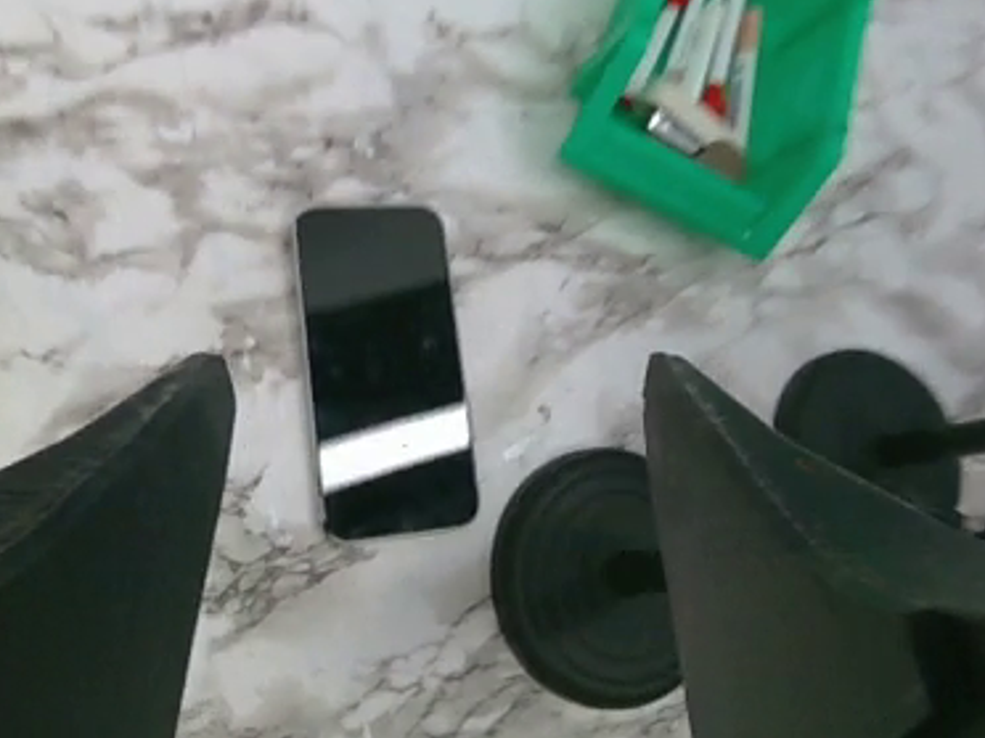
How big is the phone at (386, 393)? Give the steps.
Real size ≈ 14.3 cm
Edge pixels: (366, 208), (402, 532)
Size in the image = √((402 - 366)² + (532 - 208)²) = 326 px
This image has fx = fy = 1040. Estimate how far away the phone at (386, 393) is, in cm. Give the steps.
Depth = focal length · real size / size in the image = 1040 · 14.3 / 326 = 45.6 cm
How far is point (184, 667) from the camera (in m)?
0.13
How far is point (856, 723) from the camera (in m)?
0.07
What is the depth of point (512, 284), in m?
0.50
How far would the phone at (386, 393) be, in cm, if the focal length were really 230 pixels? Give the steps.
Depth = focal length · real size / size in the image = 230 · 14.3 / 326 = 10.1 cm
